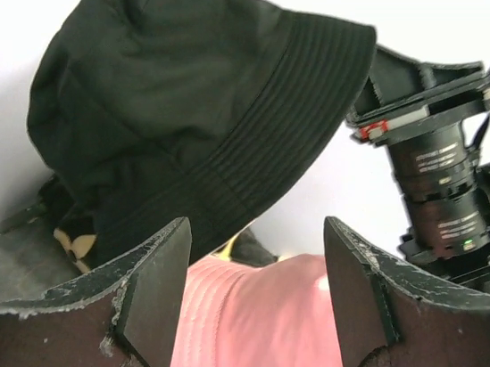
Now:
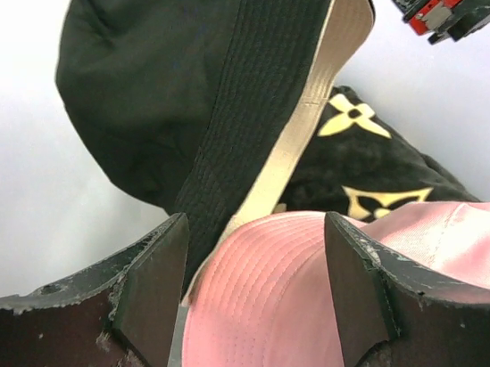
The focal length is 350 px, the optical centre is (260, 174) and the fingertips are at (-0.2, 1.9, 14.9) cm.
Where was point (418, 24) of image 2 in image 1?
[364, 133]
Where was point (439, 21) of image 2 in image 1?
[375, 136]
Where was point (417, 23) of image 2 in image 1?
[364, 132]
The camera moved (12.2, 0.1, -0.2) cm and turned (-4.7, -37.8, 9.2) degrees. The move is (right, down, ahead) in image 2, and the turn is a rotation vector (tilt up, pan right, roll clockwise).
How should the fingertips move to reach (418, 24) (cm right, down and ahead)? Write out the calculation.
In image 1: (364, 133)
Lens distortion: small
Without the rotation = (364, 133) rotated by (4.7, 37.8, -9.2) degrees = (734, 12)
Shift in x = 734 − 418 = 316 px
Pixels from centre = 734 − 260 = 474 px
Depth = (focal length × move right − pixels from centre × move ahead) ÷ shift = (350 × 12.2 − 474 × (-0.2)) ÷ 316 = (4270 − (-94.8)) ÷ 316 = 4364.8 ÷ 316 = 13.8 cm
Right of the camera = (x − centre x) × depth ÷ focal length = (418 − 260) × 13.8 ÷ 350 = 6.2 cm
Down from the camera = (y − centre y) × depth ÷ focal length = (24 − 174) × 13.8 ÷ 350 = -5.9 cm
From the fingertips = (right, down, depth) − fingertips = (6.2, -5.9, 13.8) − (-0.2, 1.9, 14.9) = (6.4, -7.8, -1.1) cm
Between the fingers? no
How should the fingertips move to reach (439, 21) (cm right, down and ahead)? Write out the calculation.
In image 1: (375, 136)
Lens distortion: small
Without the rotation = (375, 136) rotated by (4.7, 37.8, -9.2) degrees = (765, 9)
Shift in x = 765 − 439 = 326 px
Pixels from centre = 765 − 260 = 505 px
Depth = (focal length × move right − pixels from centre × move ahead) ÷ shift = (350 × 12.2 − 505 × (-0.2)) ÷ 326 = (4270 − (-101)) ÷ 326 = 4371 ÷ 326 = 13.4 cm
Right of the camera = (x − centre x) × depth ÷ focal length = (439 − 260) × 13.4 ÷ 350 = 6.9 cm
Down from the camera = (y − centre y) × depth ÷ focal length = (21 − 174) × 13.4 ÷ 350 = -5.9 cm
From the fingertips = (right, down, depth) − fingertips = (6.9, -5.9, 13.4) − (-0.2, 1.9, 14.9) = (7.1, -7.8, -1.5) cm
Between the fingers? no
